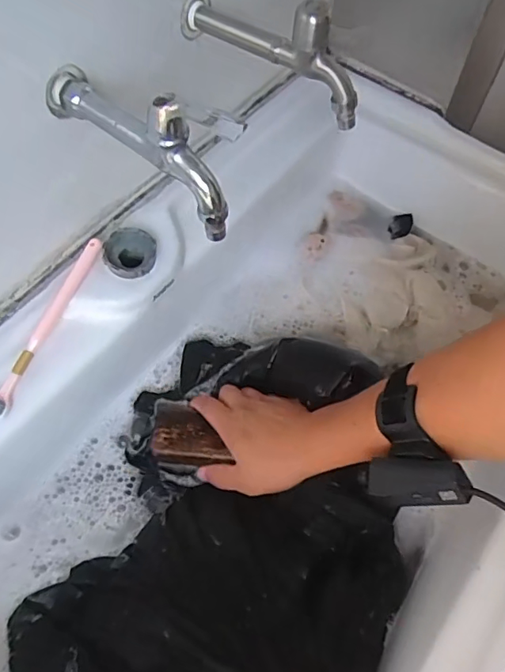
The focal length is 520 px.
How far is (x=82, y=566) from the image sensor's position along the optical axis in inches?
19.65

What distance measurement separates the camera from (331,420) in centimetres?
45.8

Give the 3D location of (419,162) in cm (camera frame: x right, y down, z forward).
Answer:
(21.9, -22.7, 68.0)

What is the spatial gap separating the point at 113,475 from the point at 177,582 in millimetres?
136

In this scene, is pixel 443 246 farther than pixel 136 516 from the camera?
Yes

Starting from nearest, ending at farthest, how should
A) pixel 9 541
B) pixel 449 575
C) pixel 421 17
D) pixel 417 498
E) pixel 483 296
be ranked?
1. pixel 417 498
2. pixel 449 575
3. pixel 9 541
4. pixel 483 296
5. pixel 421 17

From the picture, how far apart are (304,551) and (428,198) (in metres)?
0.48

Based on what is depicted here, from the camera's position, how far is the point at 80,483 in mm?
541

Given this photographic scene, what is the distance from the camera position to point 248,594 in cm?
45.6

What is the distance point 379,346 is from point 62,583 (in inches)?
16.80

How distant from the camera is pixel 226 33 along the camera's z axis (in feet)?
1.50

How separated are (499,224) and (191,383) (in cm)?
44.1

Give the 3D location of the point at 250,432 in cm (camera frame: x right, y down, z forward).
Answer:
(-0.2, 9.0, 48.6)

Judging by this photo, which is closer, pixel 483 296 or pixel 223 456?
pixel 223 456

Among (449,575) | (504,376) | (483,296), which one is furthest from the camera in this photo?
(483,296)

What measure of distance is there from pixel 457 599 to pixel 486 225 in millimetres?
462

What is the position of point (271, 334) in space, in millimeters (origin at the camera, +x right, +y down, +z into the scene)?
(23, -1, 633)

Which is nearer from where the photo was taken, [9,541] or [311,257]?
[9,541]

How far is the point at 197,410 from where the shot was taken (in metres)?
0.56

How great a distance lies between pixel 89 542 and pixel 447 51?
3.689 ft

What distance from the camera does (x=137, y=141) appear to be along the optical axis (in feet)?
1.24

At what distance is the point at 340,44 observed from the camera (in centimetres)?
110.0

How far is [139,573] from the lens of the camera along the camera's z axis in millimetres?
469
